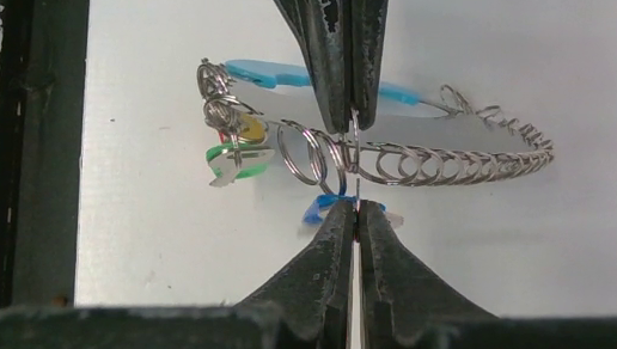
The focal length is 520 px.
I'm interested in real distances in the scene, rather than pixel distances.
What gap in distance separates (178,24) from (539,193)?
22.8cm

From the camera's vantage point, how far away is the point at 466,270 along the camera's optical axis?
278 millimetres

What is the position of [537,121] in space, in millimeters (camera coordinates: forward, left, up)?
(300, -140, 32)

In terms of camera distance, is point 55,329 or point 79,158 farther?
point 79,158

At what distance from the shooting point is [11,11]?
286 millimetres

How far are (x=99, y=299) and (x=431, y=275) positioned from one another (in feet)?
0.693

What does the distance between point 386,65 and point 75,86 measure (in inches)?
6.82

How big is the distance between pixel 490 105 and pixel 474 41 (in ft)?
0.140

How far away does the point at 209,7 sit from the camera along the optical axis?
0.294 meters

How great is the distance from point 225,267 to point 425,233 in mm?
107

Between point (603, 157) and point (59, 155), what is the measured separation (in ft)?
1.027

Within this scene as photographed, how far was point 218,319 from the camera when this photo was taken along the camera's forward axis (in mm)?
35

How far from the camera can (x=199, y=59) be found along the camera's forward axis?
28.8 cm

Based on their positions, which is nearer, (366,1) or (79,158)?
(366,1)

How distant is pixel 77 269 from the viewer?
0.858 feet

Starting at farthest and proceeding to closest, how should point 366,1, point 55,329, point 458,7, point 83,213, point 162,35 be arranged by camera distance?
point 458,7, point 162,35, point 83,213, point 366,1, point 55,329

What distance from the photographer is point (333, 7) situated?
12.0cm

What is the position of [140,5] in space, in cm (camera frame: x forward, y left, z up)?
(29.1, 9.2, 9.4)

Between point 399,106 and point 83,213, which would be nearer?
point 83,213

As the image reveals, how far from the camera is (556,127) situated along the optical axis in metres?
0.300

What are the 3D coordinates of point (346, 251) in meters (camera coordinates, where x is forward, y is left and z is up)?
(0.105, -0.008, -0.016)

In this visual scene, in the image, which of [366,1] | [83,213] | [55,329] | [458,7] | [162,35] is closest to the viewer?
[55,329]

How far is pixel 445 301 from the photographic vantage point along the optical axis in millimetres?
77
